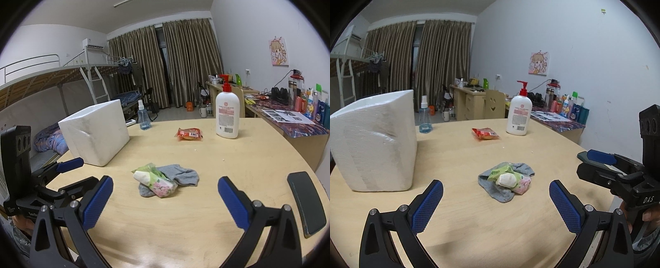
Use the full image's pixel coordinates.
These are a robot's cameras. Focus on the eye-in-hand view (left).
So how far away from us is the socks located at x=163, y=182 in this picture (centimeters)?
21.5 cm

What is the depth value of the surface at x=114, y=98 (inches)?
129.6 in

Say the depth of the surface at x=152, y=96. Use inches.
142.5 in

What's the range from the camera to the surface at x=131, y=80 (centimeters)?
349.6 cm

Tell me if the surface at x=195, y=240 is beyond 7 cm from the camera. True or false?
True

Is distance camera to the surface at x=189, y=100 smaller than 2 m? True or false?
False

